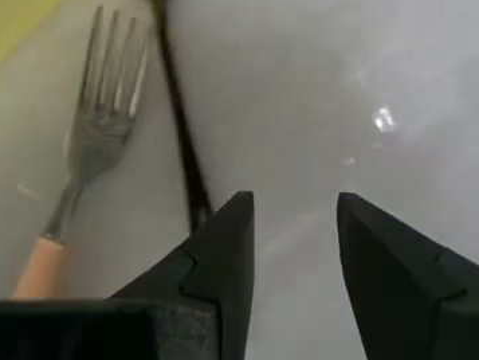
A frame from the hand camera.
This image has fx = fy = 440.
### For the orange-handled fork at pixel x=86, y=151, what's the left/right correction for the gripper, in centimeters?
8.0 cm left

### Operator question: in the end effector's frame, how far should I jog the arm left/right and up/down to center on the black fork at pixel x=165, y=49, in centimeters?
4.7 cm left, 2.8 cm up

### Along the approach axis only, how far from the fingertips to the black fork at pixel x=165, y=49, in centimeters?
7.9 cm

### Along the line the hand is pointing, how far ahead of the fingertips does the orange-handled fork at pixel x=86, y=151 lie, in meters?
0.068 m

